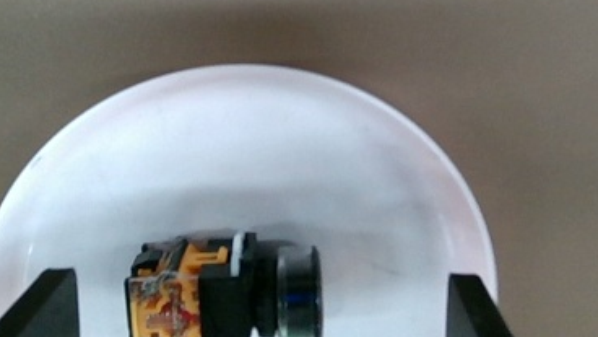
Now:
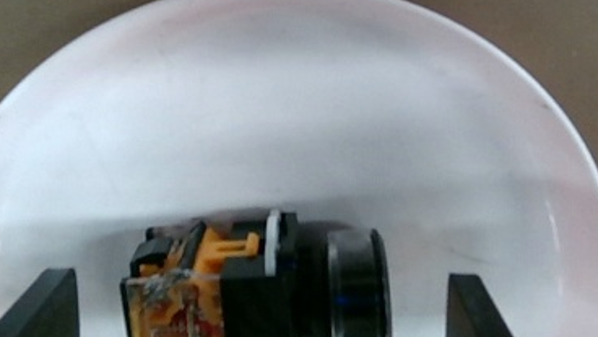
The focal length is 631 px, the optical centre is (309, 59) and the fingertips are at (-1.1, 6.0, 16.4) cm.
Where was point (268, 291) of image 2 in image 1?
[233, 289]
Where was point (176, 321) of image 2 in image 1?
[164, 311]
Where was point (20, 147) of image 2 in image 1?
[50, 179]
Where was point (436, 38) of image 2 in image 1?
[360, 106]
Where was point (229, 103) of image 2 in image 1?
[208, 148]
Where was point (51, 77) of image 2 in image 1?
[77, 129]
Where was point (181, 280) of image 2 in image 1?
[169, 279]
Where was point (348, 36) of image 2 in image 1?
[297, 102]
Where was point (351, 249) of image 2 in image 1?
[295, 260]
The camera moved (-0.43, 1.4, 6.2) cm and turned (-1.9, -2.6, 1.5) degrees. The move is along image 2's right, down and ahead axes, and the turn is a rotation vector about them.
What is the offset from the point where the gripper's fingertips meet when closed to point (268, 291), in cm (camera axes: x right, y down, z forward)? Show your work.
Match in image 1: (233, 289)
Lens distortion: small
Corrected for the turn = (233, 289) rotated by (1.9, 2.6, -1.5) degrees = (268, 266)
Disparity in y = 266 − 291 = -25 px
Pixels from centre = 266 − 59 = 207 px
Depth = (focal length × move down − pixels from centre × move ahead) / disparity = (631 × 1.4 − 207 × 6.2) / (-25) = (883.4 − 1283.4) / (-25) = -400 / (-25) = 16.0 cm
Right of the camera = (x − centre x) × depth / focal length = (268 − 309) × 16.0 / 631 = -1.0 cm
Down from the camera = (y − centre y) × depth / focal length = (291 − 59) × 16.0 / 631 = 5.9 cm
From the fingertips = (right, down, depth) − fingertips = (-1.0, 5.9, 16.0) − (-1.1, 6.0, 16.4) = (0.1, -0.1, -0.4) cm
Between the fingers? yes
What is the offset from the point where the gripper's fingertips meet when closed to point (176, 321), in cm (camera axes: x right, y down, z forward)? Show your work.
Match in image 1: (164, 311)
Lens distortion: small
Corrected for the turn = (164, 311) rotated by (1.9, 2.6, -1.5) degrees = (202, 288)
Disparity in y = 288 − 321 = -33 px
Pixels from centre = 288 − 59 = 229 px
Depth = (focal length × move down − pixels from centre × move ahead) / disparity = (631 × 1.4 − 229 × 6.2) / (-33) = (883.4 − 1419.8) / (-33) = -536.4 / (-33) = 16.3 cm
Right of the camera = (x − centre x) × depth / focal length = (176 − 309) × 16.3 / 631 = -3.4 cm
Down from the camera = (y − centre y) × depth / focal length = (321 − 59) × 16.3 / 631 = 6.8 cm
From the fingertips = (right, down, depth) − fingertips = (-3.4, 6.8, 16.3) − (-1.1, 6.0, 16.4) = (-2.3, 0.8, -0.1) cm
Between the fingers? maybe
